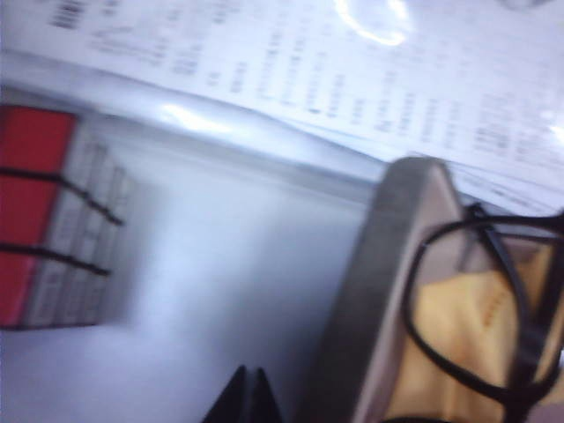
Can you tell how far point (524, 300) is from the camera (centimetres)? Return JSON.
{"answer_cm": 14.1}
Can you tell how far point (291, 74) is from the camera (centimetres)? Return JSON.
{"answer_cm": 17.0}
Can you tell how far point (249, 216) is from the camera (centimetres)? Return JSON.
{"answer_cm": 16.4}
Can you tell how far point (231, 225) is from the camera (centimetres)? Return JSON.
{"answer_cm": 16.3}
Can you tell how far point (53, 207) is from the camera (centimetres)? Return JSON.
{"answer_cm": 10.2}
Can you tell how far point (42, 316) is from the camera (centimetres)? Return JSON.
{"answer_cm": 10.2}
